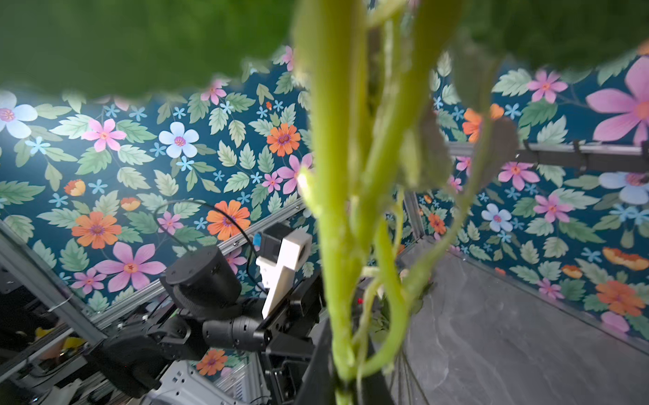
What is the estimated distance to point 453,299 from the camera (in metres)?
0.71

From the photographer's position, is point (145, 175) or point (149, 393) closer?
point (149, 393)

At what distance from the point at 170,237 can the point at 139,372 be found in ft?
1.23

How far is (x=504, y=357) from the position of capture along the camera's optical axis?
1.757ft

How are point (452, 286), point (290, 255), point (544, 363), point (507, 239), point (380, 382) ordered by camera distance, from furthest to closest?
point (452, 286) → point (507, 239) → point (544, 363) → point (290, 255) → point (380, 382)

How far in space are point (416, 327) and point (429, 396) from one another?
16.7 cm

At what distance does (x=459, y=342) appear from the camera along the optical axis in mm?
607

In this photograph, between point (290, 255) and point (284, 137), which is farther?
point (284, 137)

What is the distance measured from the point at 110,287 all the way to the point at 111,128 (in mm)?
394

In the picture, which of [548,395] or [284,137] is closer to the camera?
[548,395]

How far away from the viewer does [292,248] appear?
0.24m

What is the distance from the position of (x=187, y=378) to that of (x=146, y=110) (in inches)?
22.98

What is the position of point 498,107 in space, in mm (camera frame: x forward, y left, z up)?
(489, -384, 196)

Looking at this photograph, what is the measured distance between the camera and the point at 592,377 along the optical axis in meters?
0.45

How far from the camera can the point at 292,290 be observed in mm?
287

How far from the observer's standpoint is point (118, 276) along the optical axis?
0.68 metres

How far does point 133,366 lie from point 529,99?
0.82 m

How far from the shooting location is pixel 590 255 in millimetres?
464

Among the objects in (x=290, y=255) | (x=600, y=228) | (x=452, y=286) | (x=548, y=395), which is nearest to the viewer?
(x=290, y=255)

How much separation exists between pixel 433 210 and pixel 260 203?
2.075 ft

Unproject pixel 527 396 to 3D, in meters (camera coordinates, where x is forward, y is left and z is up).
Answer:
(0.468, -0.421, -0.377)

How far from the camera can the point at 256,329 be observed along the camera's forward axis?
0.811ft

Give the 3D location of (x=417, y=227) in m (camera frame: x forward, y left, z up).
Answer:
(1.007, -0.413, -0.103)
